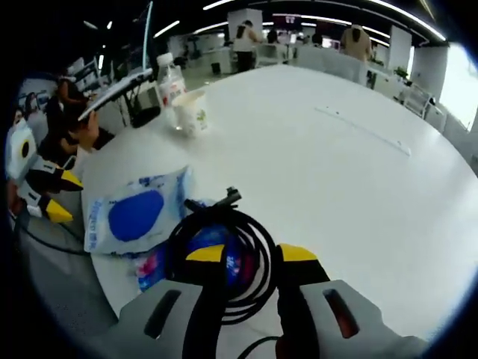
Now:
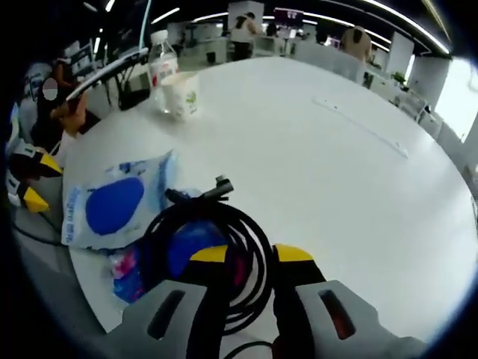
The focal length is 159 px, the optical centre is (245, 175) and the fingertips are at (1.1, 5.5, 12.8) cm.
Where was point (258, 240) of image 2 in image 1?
[264, 240]
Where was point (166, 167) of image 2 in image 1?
[183, 181]
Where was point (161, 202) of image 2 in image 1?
[181, 211]
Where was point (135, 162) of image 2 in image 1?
[154, 177]
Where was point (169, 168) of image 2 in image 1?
[186, 181]
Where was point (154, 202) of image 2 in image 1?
[175, 211]
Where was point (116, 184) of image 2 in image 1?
[137, 196]
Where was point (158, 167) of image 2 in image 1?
[176, 181]
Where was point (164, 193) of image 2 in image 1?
[183, 203]
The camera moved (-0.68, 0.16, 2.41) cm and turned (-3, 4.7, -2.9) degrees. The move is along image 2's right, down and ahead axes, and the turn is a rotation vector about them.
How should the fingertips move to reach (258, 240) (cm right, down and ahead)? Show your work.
In image 1: (264, 240)
Lens distortion: small
Corrected for the turn = (264, 240) rotated by (3, -4.7, 2.9) degrees = (248, 231)
Parallax in x = 248 - 258 = -10 px
Pixels from centre = 248 - 245 = 3 px
Depth = (focal length × move right - pixels from centre × move ahead) / parallax = (159 × (-0.68) - 3 × 2.41) / (-10) = (-108.12 - 7.23) / (-10) = -115.35 / (-10) = 11.5 cm
Right of the camera ≈ 0.9 cm
Down from the camera ≈ 5.0 cm
Offset = (right, down, depth) - fingertips = (0.9, 5.0, 11.5) - (1.1, 5.5, 12.8) = (-0.2, -0.5, -1.3) cm
Between the fingers? yes
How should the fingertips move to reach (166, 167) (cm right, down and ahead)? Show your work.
In image 1: (183, 181)
Lens distortion: small
Corrected for the turn = (183, 181) rotated by (3, -4.7, 2.9) degrees = (167, 169)
Parallax in y = 169 - 167 = 2 px, too small to triangulate
Estimated depth ≈ 15.6 cm
Right of the camera ≈ -8.6 cm
Down from the camera ≈ -0.8 cm
Offset = (right, down, depth) - fingertips = (-8.6, -0.8, 15.6) - (1.1, 5.5, 12.8) = (-9.7, -6.3, 2.8) cm
Between the fingers? no
